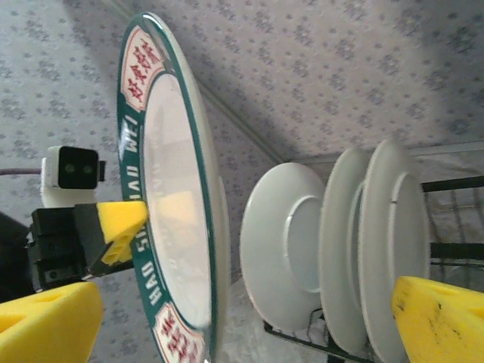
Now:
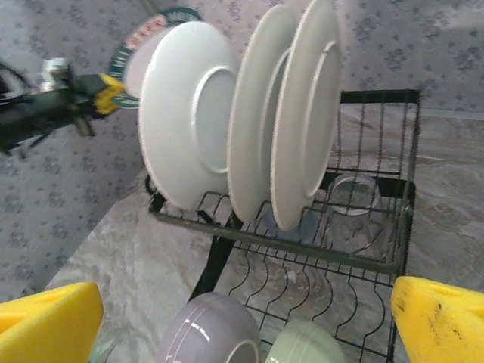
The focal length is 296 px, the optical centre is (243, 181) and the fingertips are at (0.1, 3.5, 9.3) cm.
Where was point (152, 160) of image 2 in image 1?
[254, 292]
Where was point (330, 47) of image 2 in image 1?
[404, 177]
